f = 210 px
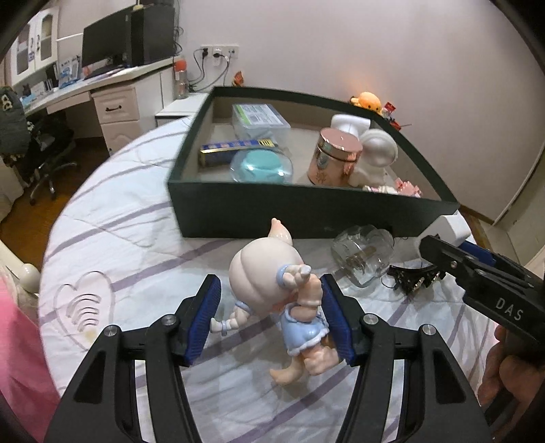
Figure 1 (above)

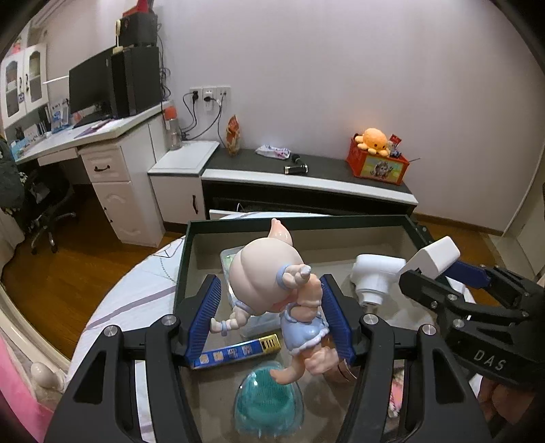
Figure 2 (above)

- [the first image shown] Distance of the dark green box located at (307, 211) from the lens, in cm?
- 14.1 centimetres
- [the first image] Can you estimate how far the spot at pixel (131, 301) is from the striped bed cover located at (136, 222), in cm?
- 7.0 centimetres
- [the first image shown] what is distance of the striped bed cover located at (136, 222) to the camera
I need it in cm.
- 15.3 centimetres
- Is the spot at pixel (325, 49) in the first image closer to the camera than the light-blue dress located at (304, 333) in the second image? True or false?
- false
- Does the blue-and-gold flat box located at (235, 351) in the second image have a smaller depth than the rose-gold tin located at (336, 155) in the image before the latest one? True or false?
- true
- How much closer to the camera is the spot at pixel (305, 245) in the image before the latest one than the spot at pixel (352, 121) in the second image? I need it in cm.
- 89.3 centimetres
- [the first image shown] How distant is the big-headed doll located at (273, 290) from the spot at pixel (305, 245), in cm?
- 8.2 centimetres
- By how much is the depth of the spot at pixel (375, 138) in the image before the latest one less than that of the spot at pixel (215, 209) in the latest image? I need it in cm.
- 88.4 centimetres
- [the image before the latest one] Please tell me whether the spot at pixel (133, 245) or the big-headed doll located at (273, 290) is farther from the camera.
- the spot at pixel (133, 245)
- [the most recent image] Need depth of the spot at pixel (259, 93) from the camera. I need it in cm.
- 99.7 centimetres
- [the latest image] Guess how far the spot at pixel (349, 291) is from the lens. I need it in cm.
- 21.9 centimetres
